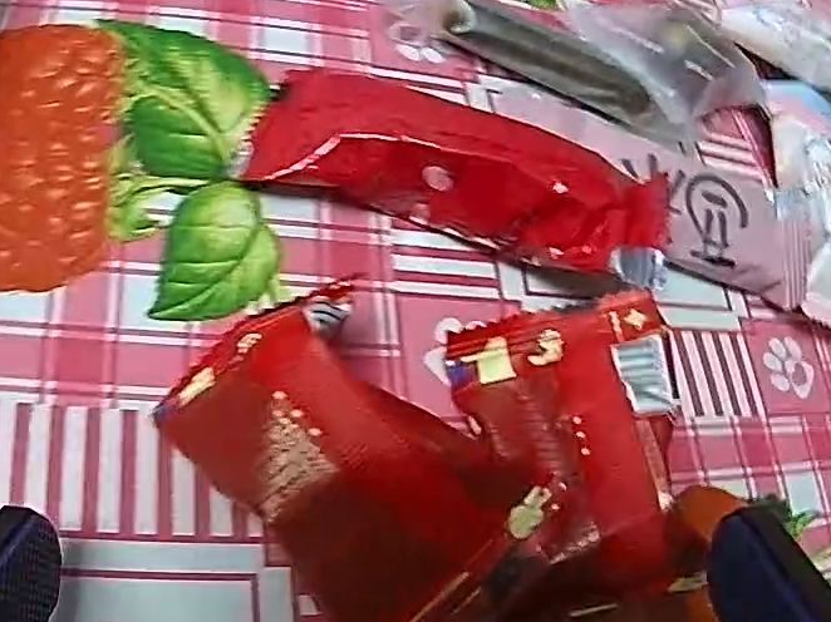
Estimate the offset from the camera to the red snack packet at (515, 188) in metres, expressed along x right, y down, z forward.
(0.028, -0.022, 0.158)

